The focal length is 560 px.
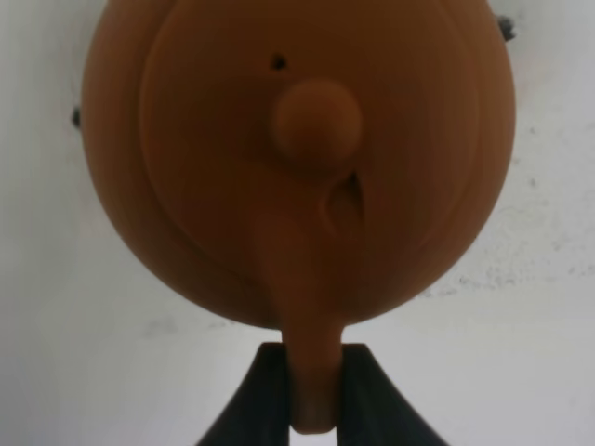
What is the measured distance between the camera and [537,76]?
20.1cm

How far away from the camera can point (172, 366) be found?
8.31 inches

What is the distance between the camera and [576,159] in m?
0.207

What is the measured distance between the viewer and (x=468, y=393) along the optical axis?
220 mm

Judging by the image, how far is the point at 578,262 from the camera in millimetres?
214

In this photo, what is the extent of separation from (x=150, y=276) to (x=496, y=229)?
128 millimetres

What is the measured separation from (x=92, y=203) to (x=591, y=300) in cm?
18.8

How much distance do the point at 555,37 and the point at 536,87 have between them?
18 millimetres

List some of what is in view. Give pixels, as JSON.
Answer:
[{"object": "brown teapot", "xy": [297, 157]}]

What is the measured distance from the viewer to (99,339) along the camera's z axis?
0.207 meters

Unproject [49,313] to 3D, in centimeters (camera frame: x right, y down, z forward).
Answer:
(-8.8, 3.4, 20.4)

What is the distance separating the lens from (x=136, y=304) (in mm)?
206

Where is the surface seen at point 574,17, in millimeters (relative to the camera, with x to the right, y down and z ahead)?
(96, -70, 197)

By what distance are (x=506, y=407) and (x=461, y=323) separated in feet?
0.129

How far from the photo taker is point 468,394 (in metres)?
0.220
